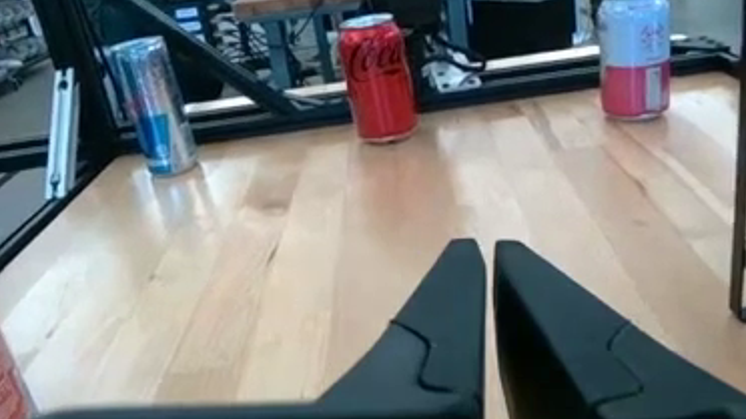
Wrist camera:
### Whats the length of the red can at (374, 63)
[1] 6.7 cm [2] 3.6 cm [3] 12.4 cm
3

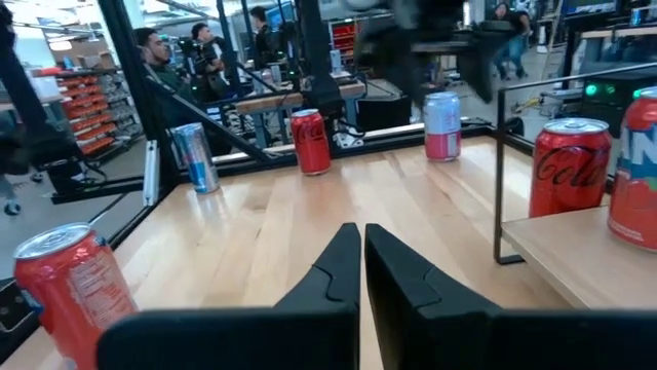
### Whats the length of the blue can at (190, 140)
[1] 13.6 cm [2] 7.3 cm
1

